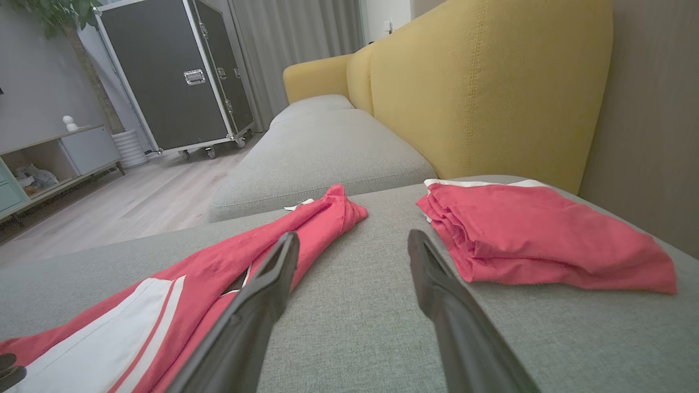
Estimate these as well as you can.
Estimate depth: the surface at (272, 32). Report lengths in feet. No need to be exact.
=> The estimated depth of the surface at (272, 32) from the camera is 10 ft.
